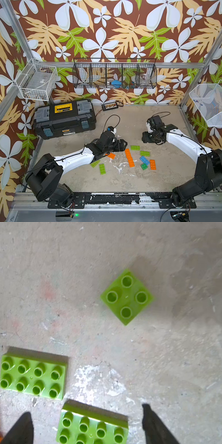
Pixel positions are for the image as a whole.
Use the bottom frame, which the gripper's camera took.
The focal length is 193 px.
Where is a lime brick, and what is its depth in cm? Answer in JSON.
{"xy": [92, 434], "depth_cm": 17.9}
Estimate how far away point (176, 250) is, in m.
0.17
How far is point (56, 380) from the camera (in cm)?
17.5
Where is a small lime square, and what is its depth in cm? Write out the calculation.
Location: (127, 296)
Endpoints: (112, 282), (140, 312)
Apparent size = √((140 - 112)² + (312 - 282)²) = 41 px
True size ≈ 3.2 cm
Distance = focal length × true size / apparent size = 193 × 3.2 / 41 = 15.1 cm
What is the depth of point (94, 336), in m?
0.18
